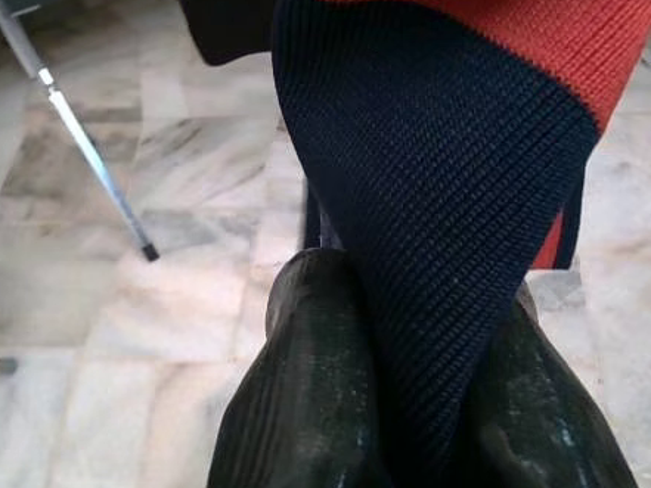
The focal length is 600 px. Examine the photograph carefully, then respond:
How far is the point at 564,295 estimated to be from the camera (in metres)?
0.989

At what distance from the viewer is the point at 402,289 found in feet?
0.199

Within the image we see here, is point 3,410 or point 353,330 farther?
point 3,410

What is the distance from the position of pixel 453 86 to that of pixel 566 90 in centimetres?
1.1

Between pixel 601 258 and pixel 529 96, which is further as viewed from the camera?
pixel 601 258

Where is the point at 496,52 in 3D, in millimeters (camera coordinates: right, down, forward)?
(18, -20, 62)

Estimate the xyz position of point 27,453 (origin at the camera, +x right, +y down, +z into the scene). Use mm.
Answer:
(-448, 316, 915)

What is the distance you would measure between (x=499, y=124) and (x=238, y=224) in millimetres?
1114

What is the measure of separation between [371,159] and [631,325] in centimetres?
101.3

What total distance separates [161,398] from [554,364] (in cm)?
95.3

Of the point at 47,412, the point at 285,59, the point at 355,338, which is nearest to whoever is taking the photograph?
the point at 355,338

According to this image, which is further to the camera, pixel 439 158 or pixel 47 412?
pixel 47 412

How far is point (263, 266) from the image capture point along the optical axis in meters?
1.083

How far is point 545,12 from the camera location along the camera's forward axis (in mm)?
61

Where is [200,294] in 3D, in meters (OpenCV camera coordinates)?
(-0.220, 0.089, 1.061)

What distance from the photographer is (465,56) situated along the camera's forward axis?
6.3 centimetres

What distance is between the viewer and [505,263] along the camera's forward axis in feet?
0.198

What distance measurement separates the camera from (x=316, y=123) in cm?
7.7

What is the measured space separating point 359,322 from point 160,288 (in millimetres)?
1068

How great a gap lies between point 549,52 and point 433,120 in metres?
0.014

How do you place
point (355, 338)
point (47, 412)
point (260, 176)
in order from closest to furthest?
point (355, 338), point (47, 412), point (260, 176)

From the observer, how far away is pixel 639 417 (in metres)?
0.853

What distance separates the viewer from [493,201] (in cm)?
6.0
